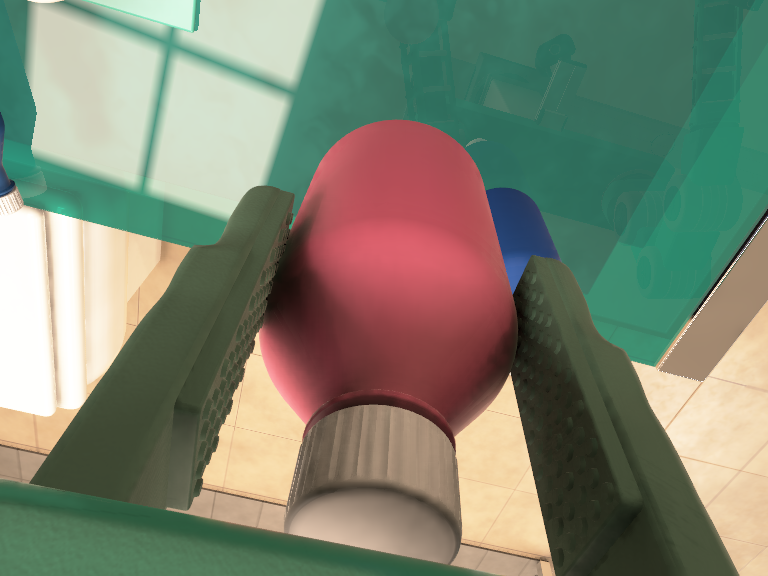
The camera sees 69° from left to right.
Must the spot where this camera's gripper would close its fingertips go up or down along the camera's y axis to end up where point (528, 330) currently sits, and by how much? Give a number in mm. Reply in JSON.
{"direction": "down", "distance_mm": 20}

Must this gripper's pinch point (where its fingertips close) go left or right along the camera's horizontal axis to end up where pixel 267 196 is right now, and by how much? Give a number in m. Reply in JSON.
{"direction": "left", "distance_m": 0.031}

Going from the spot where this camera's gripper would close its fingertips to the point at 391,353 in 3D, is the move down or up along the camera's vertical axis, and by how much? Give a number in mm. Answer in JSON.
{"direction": "down", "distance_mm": 23}

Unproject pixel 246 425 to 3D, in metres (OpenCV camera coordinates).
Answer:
(-0.470, 0.470, 1.922)

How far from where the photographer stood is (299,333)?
0.363 feet

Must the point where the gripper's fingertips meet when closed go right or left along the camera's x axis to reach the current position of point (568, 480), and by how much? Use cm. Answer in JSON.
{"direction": "right", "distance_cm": 2.5}

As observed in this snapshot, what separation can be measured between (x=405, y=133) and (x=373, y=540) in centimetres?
11.5

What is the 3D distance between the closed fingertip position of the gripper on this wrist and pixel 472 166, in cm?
4.4

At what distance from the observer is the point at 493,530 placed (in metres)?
2.165

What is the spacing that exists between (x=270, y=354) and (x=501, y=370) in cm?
5.0

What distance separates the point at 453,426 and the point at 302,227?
5.6 centimetres

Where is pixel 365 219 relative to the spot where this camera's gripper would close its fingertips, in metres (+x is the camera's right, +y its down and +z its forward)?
(-0.009, -0.003, -0.030)

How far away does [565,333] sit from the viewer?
0.109 m

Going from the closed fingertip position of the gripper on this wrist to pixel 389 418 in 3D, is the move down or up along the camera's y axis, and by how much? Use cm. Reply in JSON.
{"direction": "down", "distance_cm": 3.2}

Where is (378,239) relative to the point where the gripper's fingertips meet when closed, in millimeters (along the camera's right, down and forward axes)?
(-6, 1, -35)

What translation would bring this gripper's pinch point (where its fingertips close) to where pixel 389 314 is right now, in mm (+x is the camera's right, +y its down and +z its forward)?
(-4, 16, -41)

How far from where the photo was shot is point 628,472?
0.082m

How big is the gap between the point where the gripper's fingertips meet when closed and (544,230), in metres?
0.280

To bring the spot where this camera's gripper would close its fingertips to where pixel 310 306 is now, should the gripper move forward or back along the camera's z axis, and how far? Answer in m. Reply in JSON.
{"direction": "back", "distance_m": 0.035}

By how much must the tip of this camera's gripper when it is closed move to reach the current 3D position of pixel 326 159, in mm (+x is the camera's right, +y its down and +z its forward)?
(-23, -29, 27)
